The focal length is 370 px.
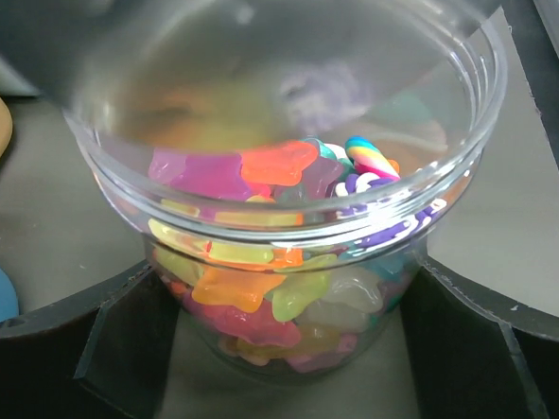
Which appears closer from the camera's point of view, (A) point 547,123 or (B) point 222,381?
(B) point 222,381

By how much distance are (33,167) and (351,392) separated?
0.179 m

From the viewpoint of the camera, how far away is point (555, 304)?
0.140 m

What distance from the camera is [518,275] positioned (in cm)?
14.7

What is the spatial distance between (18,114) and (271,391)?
0.201 m

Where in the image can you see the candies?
[270, 292]

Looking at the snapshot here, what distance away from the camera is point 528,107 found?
199 mm

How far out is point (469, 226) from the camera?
0.524 feet

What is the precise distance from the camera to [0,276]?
13.5 cm

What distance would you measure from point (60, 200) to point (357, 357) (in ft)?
0.486

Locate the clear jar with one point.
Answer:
[290,227]

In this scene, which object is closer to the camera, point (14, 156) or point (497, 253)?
point (497, 253)

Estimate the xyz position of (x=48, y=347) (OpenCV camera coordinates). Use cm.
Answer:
(-4.1, 2.5, 6.6)

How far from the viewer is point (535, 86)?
0.692ft

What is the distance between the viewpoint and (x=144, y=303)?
10.7 centimetres

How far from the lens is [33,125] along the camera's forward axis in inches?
7.94

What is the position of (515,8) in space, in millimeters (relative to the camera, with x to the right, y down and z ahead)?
(168, -143, 255)

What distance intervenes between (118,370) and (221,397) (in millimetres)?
46

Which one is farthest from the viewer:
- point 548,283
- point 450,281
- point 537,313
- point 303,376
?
point 548,283
